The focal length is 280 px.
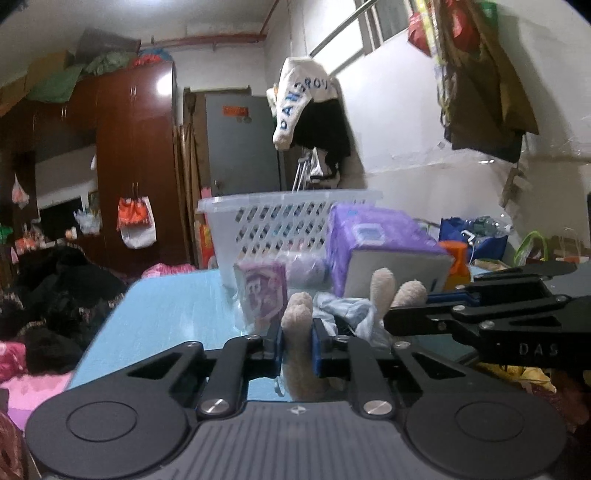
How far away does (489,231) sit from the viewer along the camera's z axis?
2.383 feet

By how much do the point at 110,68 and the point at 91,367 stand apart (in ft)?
9.628

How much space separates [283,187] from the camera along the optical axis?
2919mm

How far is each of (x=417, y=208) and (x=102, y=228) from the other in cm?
250.1

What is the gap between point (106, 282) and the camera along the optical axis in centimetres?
112.3

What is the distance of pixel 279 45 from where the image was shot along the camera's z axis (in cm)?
216.4

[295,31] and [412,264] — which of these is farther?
[295,31]

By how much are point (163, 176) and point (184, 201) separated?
0.366m

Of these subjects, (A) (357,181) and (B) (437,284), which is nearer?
(B) (437,284)

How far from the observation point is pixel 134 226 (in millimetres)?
2135

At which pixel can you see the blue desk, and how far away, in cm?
[177, 307], 33.3 cm

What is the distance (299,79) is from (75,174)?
255.8 cm

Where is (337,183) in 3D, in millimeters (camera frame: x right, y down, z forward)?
(254, -506, 1689)

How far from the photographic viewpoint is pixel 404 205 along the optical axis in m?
1.207

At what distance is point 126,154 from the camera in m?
2.010

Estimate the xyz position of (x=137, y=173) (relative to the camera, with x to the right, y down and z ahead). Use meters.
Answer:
(-1.424, -0.809, 2.095)

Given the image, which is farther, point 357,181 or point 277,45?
point 277,45

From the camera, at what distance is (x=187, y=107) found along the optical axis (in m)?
2.502
